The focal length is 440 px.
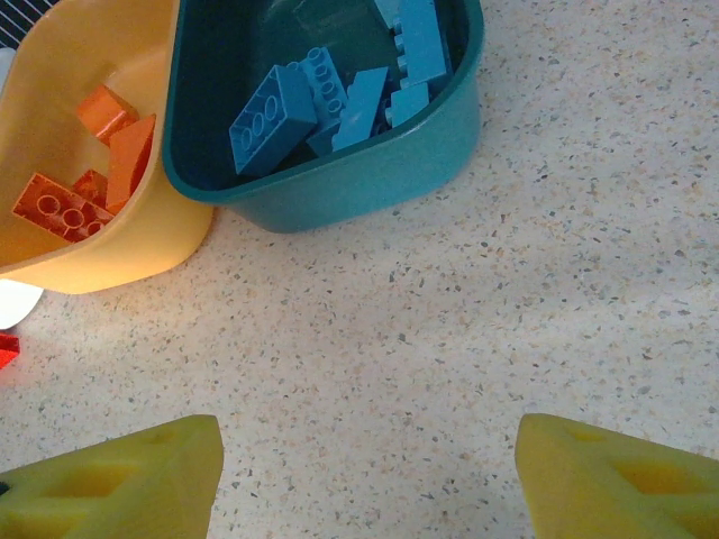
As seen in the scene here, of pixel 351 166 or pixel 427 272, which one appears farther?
pixel 427 272

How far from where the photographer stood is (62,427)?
0.907ft

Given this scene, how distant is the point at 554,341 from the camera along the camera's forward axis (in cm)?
18.2

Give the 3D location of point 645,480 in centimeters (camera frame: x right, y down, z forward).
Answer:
(4.7, 3.4, 7.1)

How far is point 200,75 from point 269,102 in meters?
0.06

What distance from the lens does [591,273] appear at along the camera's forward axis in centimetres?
18.6

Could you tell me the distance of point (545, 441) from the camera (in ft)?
0.26

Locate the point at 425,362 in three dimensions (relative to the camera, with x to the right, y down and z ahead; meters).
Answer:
(0.029, 0.040, 0.201)

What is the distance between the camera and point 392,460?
0.627ft

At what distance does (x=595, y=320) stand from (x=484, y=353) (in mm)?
47

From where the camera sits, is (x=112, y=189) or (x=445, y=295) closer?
(x=445, y=295)

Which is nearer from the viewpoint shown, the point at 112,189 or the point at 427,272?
the point at 427,272

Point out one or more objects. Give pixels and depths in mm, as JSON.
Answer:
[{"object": "dark teal tray", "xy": [371, 168], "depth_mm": 187}, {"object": "light blue legos", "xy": [275, 112], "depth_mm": 229}]

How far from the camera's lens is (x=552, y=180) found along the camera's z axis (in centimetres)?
20.7

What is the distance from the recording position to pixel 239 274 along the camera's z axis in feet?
0.86

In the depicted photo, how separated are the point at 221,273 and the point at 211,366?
0.186 feet

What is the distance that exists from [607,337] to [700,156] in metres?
0.09

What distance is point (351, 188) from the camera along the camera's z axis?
0.659 feet
